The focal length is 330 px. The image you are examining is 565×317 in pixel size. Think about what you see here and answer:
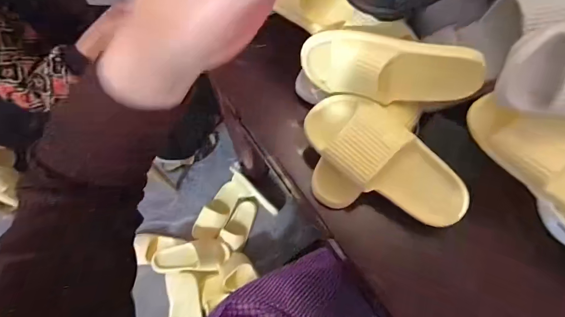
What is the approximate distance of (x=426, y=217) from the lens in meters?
0.481

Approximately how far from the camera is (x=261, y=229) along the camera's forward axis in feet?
4.170

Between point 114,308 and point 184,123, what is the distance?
1.055 m

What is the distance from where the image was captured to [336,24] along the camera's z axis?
0.482 m

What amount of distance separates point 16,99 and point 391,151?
2.436 ft

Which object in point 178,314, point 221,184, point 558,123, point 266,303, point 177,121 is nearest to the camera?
point 558,123

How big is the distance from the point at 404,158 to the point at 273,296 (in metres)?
0.356

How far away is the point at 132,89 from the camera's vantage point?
0.669 ft

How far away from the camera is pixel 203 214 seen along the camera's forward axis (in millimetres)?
1265

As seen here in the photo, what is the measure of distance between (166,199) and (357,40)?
1.083m

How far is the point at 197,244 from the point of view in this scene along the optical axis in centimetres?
114.4

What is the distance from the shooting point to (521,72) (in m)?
0.381

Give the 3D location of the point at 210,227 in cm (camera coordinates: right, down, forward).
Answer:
(-27.3, 26.1, 127.4)

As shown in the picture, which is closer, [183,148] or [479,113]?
[479,113]

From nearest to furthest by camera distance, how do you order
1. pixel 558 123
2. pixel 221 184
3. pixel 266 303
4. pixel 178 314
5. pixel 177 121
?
pixel 558 123
pixel 266 303
pixel 178 314
pixel 177 121
pixel 221 184

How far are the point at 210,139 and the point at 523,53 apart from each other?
1.149 m

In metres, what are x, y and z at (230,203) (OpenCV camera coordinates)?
(-0.200, 0.171, 1.281)

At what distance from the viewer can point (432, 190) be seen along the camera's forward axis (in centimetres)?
47.0

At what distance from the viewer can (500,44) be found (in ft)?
1.516

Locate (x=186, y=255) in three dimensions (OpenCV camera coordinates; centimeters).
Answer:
(-32.5, 32.9, 113.4)

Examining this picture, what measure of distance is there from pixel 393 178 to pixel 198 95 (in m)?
1.002

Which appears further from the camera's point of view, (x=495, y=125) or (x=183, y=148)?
(x=183, y=148)
